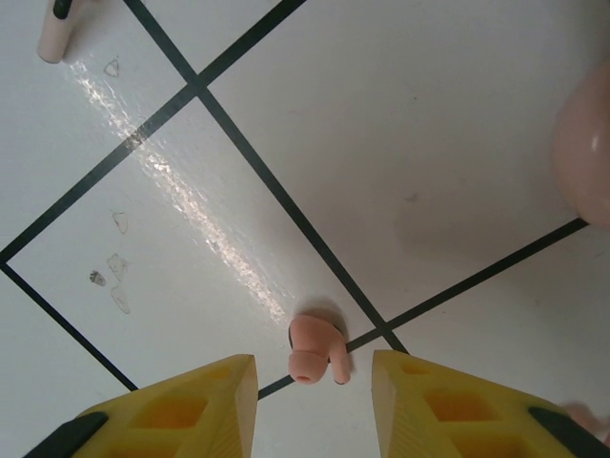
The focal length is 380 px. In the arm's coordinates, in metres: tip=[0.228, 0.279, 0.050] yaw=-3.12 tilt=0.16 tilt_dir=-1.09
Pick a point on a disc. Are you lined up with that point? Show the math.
Disc: at (586, 143)
Going straight down, the gripper lands at: (319, 296)
Error right in the picture ≈ 0.067 m
Error up in the picture ≈ 0.053 m
Picture right, in the arm's axes = (cos(yaw), sin(yaw)) = (cos(-3.12), sin(-3.12)) = (-1.000, -0.022)
Picture up, in the arm's axes = (-sin(yaw), cos(yaw)) = (0.022, -1.000)
Move = error right × picture right + error up × picture up = 0.067 × (-1.000, -0.022) + 0.053 × (0.022, -1.000) = (-0.066, -0.054) m
Target = tip + move = (0.228, 0.279) + (-0.066, -0.054) = (0.162, 0.225) m
Distance to move = √((-0.066)² + (-0.054)²) = 0.085 m
Lined up (within 0.02 m)? 0.085 ≥ 0.02, so no
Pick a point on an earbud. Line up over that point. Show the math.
Earbud: at (313, 348)
Going straight down, the gripper lands at: (319, 296)
Error right in the picture ≈ -0.002 m
Error up in the picture ≈ -0.014 m
Picture right, in the arm's axes = (cos(yaw), sin(yaw)) = (cos(-3.12), sin(-3.12)) = (-1.000, -0.022)
Picture up, in the arm's axes = (-sin(yaw), cos(yaw)) = (0.022, -1.000)
Move = error right × picture right + error up × picture up = -0.002 × (-1.000, -0.022) + (-0.014) × (0.022, -1.000) = (0.002, 0.014) m
Target = tip + move = (0.228, 0.279) + (0.002, 0.014) = (0.230, 0.293) m
Distance to move = √(0.002² + 0.014²) = 0.014 m
Lined up already (within 0.02 m)? 0.014 < 0.02, so yes
